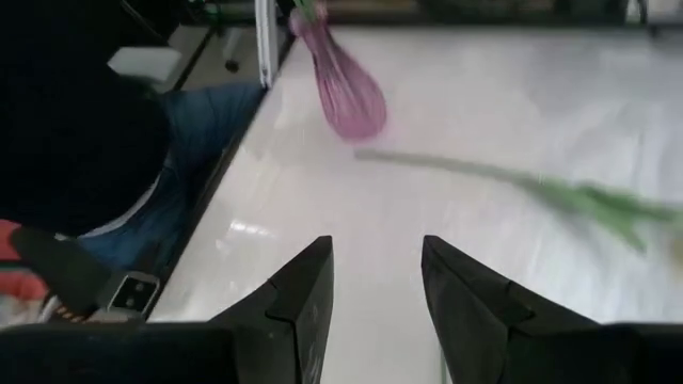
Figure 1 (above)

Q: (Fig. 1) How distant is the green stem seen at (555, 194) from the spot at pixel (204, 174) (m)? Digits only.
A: 0.826
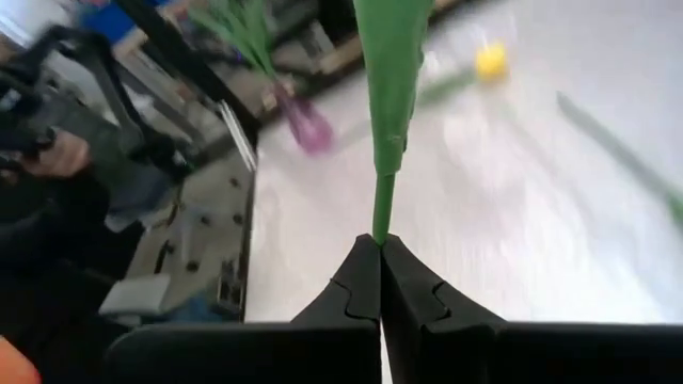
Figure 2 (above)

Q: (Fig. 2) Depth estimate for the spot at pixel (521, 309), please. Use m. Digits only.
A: 0.333
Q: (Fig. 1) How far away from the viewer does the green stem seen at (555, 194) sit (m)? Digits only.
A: 0.297
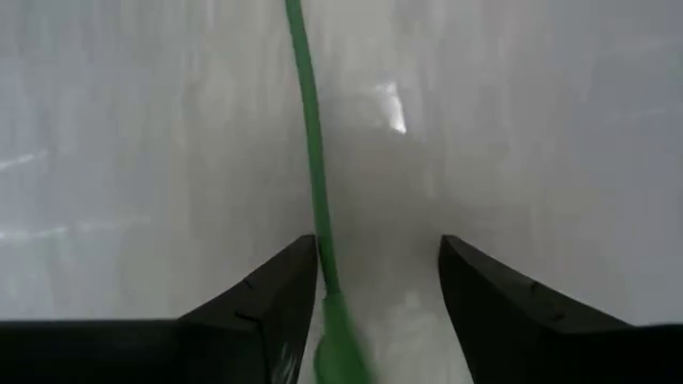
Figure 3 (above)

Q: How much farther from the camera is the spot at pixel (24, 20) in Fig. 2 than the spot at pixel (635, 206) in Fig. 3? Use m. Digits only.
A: 2.531
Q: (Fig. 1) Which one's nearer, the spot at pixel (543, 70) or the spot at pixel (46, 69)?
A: spot at pixel (543, 70)
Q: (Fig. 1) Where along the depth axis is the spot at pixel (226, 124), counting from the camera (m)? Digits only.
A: 0.898
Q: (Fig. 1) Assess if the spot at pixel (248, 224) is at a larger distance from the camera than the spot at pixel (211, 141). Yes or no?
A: no
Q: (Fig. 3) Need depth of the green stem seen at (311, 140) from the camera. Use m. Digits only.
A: 0.099
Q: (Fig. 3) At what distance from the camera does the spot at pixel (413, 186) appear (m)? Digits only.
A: 0.098
